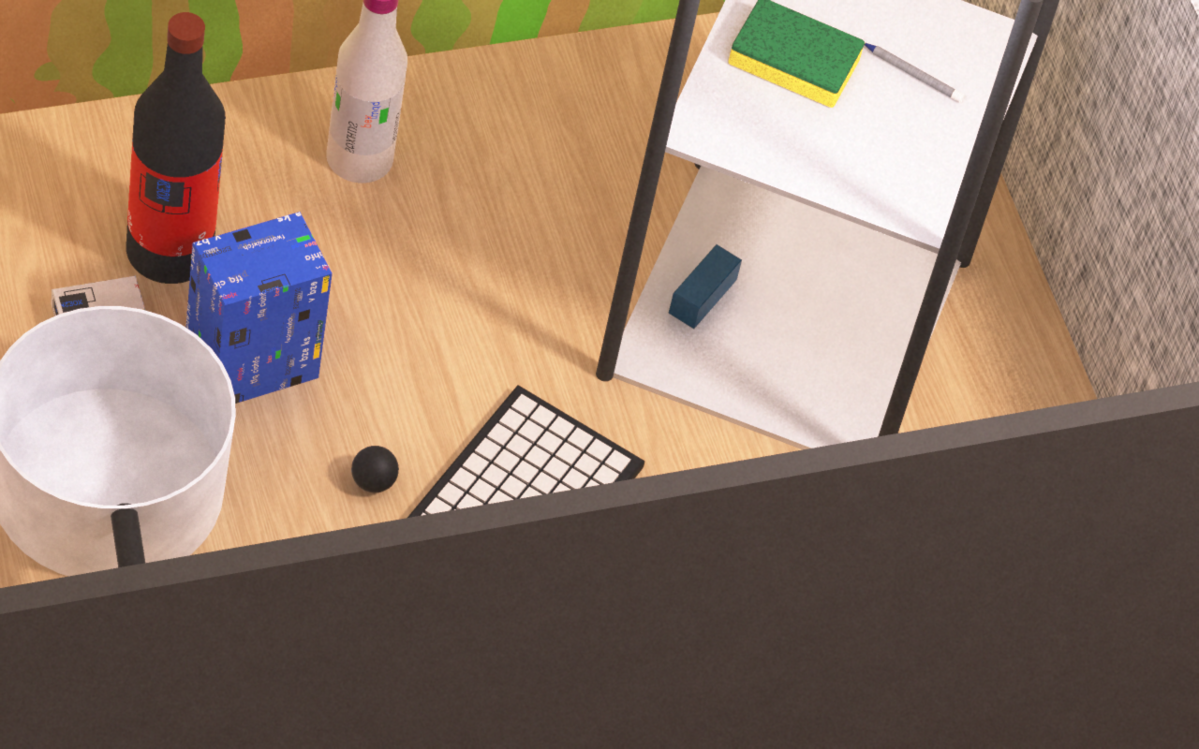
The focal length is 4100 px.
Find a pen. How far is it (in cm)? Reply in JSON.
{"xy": [915, 72], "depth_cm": 335.4}
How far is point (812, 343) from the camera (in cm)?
358.6
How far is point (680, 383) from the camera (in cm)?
354.2
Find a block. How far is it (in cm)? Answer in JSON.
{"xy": [704, 286], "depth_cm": 356.6}
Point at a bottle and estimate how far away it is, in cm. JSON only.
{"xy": [175, 159], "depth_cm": 340.0}
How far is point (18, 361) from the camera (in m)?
3.36
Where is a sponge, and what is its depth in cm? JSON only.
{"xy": [796, 51], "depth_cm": 332.6}
